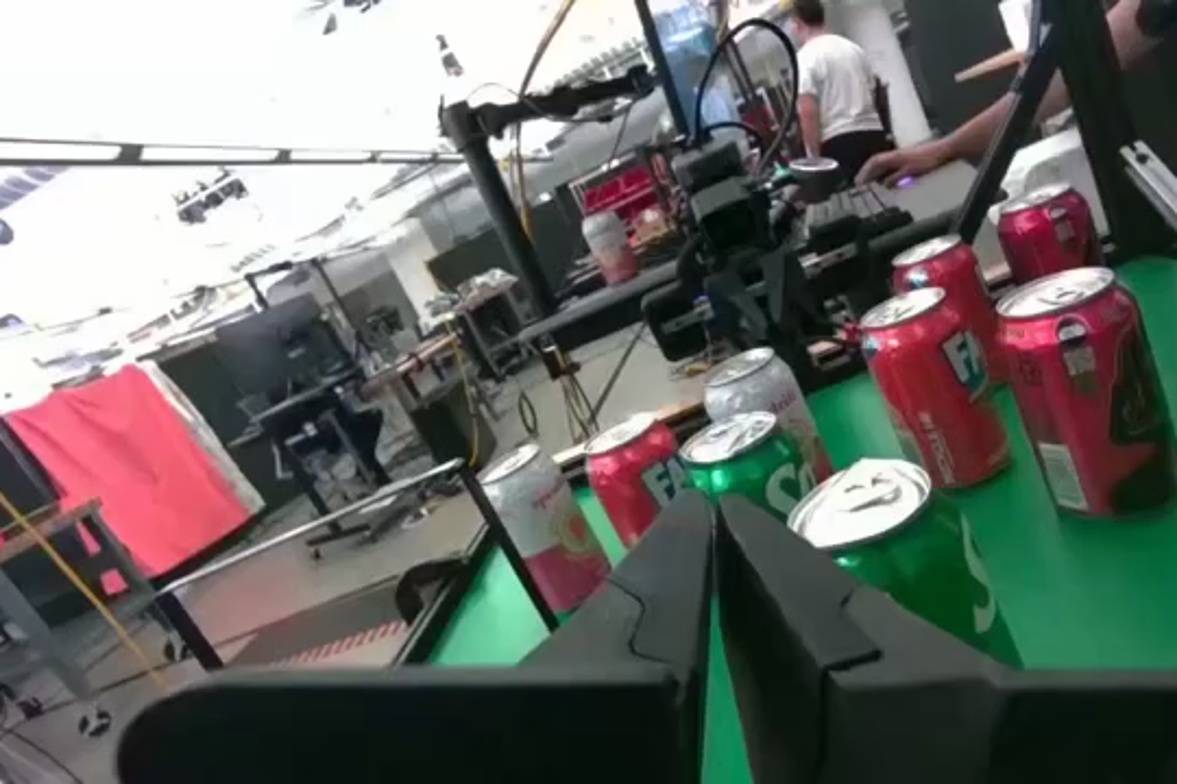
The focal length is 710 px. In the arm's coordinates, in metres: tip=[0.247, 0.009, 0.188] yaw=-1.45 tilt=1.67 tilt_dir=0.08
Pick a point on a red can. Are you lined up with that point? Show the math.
Red can: at (1088, 393)
Spot straight below the gripper: below the picture
Gap right in the picture ~ 0.167 m
Gap up in the picture ~ 0.229 m
Picture right, in the arm's axes = (cos(yaw), sin(yaw)) = (cos(-1.45), sin(-1.45)) = (0.121, -0.993)
Picture up, in the arm's axes = (-sin(yaw), cos(yaw)) = (0.993, 0.121)
Move = gap right * picture right + gap up * picture up = 0.167 * (0.121, -0.993) + 0.229 * (0.993, 0.121) = (0.248, -0.138) m
New position = tip + move = (0.247, 0.009) + (0.248, -0.138) = (0.495, -0.129) m
Distance to move = sqrt(0.248**2 + (-0.138)**2) = 0.284 m
Lined up (within 0.02 m)? 0.284 >= 0.02, so no
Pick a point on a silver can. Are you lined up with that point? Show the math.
Silver can: at (750, 384)
Spot straight below the gripper: below the picture
Gap right in the picture ~ 0.026 m
Gap up in the picture ~ 0.362 m
Picture right, in the arm's axes = (cos(yaw), sin(yaw)) = (cos(-1.45), sin(-1.45)) = (0.121, -0.993)
Picture up, in the arm's axes = (-sin(yaw), cos(yaw)) = (0.993, 0.121)
Move = gap right * picture right + gap up * picture up = 0.026 * (0.121, -0.993) + 0.362 * (0.993, 0.121) = (0.363, 0.018) m
New position = tip + move = (0.247, 0.009) + (0.363, 0.018) = (0.610, 0.027) m
Distance to move = sqrt(0.363**2 + 0.018**2) = 0.363 m
Lined up (within 0.02 m)? 0.363 >= 0.02, so no
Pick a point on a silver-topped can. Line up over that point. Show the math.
Silver-topped can: at (875, 519)
Spot straight below the gripper: below the picture
Gap right in the picture ~ 0.036 m
Gap up in the picture ~ 0.117 m
Picture right, in the arm's axes = (cos(yaw), sin(yaw)) = (cos(-1.45), sin(-1.45)) = (0.121, -0.993)
Picture up, in the arm's axes = (-sin(yaw), cos(yaw)) = (0.993, 0.121)
Move = gap right * picture right + gap up * picture up = 0.036 * (0.121, -0.993) + 0.117 * (0.993, 0.121) = (0.121, -0.022) m
New position = tip + move = (0.247, 0.009) + (0.121, -0.022) = (0.368, -0.013) m
Distance to move = sqrt(0.121**2 + (-0.022)**2) = 0.123 m
Lined up before the move (within 0.02 m)? 0.123 >= 0.02, so no
